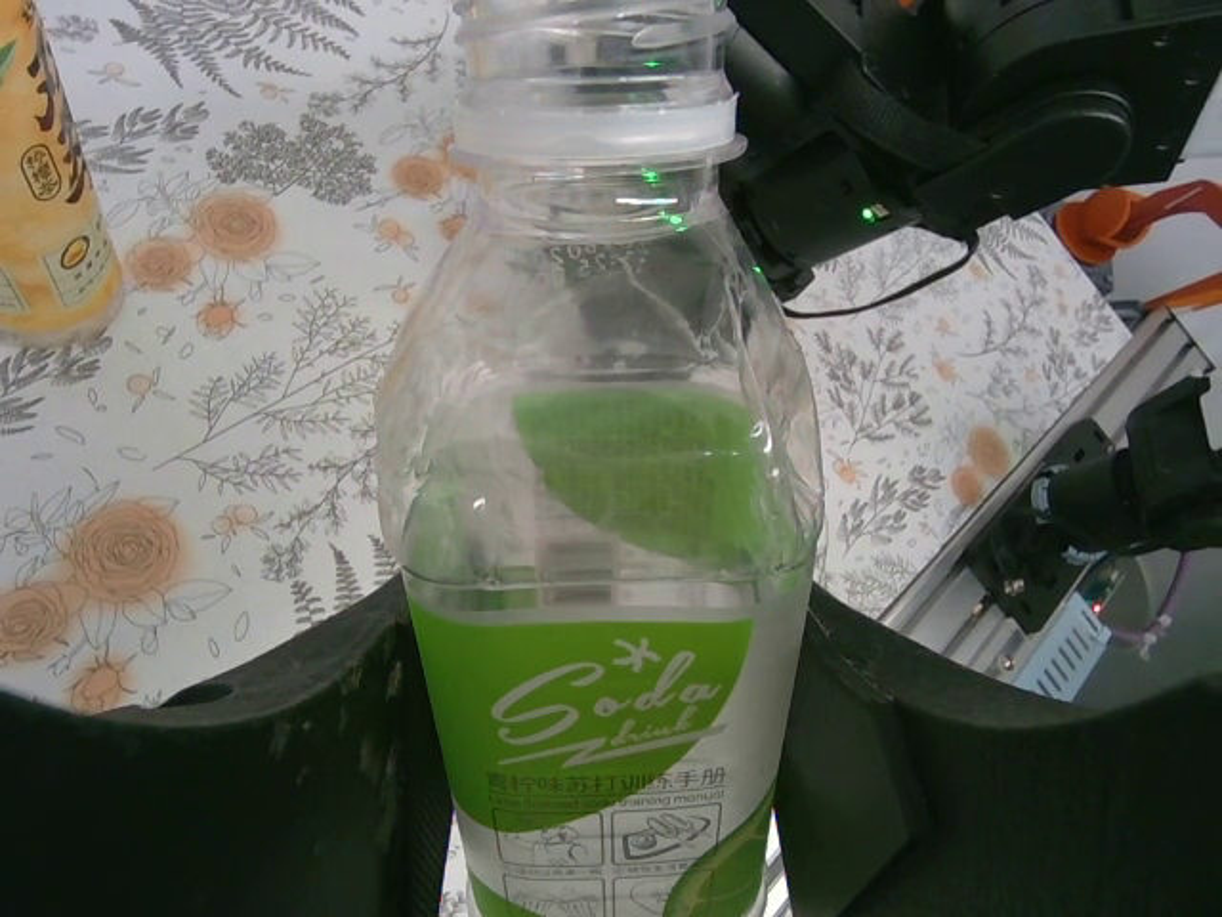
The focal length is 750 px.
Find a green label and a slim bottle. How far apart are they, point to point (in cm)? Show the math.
Green label: pixel (579, 711), depth ≈ 9.1 cm
Slim bottle: pixel (600, 482), depth ≈ 8.2 cm
Gap in the image plane ≈ 2.8 cm
Depth gap = 9.1 - 8.2 = 0.9 cm
Straight-line distance = √(gap in the image plane² + depth gap²) = √(2.8² + 0.9²) = 2.9 cm
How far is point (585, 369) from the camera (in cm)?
8.2
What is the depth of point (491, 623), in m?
0.09
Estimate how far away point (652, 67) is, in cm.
7.9
